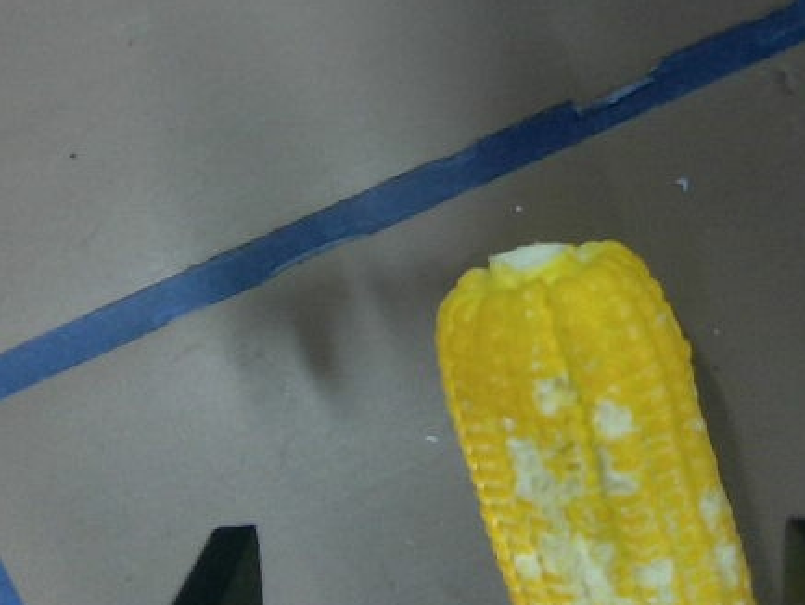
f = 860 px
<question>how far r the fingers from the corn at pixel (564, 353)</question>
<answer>37mm.</answer>
